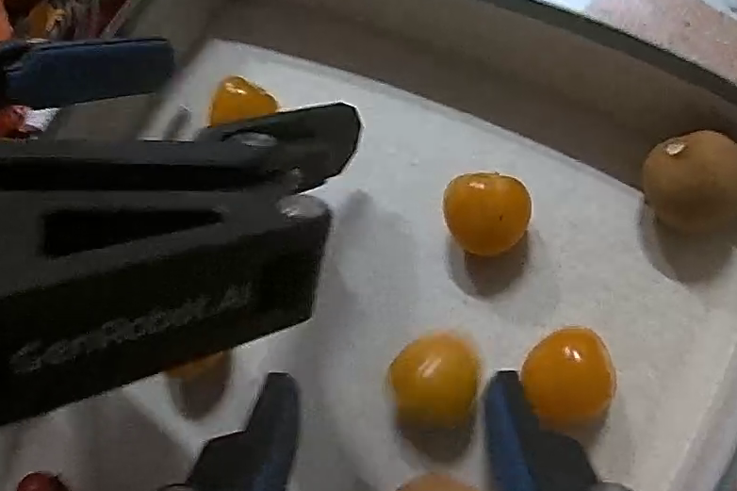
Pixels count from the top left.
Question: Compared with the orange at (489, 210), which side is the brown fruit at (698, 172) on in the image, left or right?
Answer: Right

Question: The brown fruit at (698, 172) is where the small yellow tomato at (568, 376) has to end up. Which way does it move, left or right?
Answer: Right

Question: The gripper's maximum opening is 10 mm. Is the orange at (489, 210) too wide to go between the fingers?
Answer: Yes

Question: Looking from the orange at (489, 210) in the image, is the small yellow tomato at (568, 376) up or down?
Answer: Down

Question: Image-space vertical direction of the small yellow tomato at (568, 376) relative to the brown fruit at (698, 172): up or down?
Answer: Down

